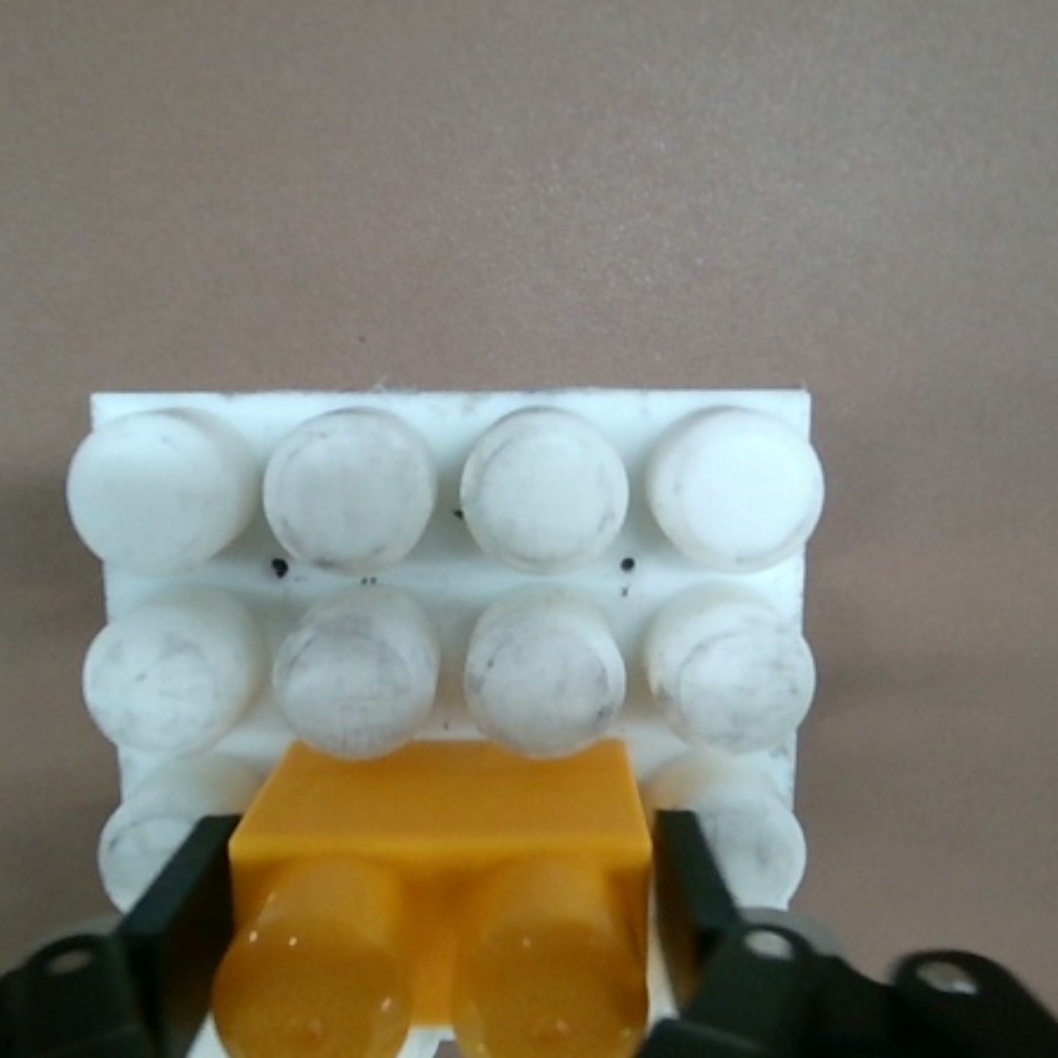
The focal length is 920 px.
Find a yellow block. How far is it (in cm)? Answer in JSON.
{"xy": [437, 882], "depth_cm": 13.1}
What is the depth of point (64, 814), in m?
0.180
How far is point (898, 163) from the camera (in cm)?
15.8
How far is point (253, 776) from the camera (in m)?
0.166
